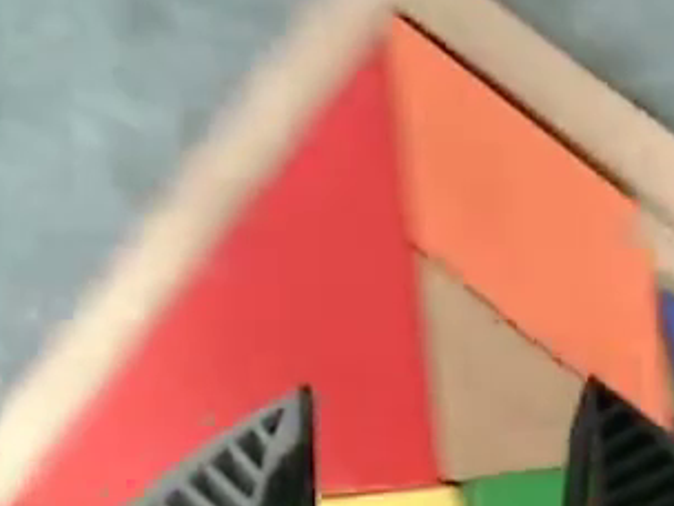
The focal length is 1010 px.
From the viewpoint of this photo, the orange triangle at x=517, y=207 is 6.2 inches away.
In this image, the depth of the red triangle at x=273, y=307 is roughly 6.3 inches.
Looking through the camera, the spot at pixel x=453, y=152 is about 6.2 inches away.
